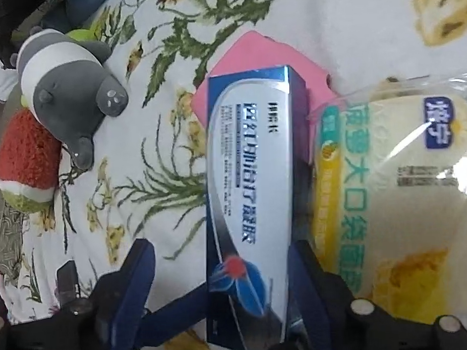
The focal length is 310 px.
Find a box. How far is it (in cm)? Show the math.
Location: (258, 172)
Edge pixels: (207, 209), (307, 210)
Apparent size = √((307 - 207)² + (210 - 209)²) = 100 px
Physical size ≈ 4.6 cm
Depth = focal length · physical size / apparent size = 310 · 4.6 / 100 = 14.3 cm
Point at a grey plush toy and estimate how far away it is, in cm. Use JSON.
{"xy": [68, 90], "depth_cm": 32.9}
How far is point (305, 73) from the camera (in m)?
0.161
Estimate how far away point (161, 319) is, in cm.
14.3
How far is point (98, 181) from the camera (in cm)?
33.5
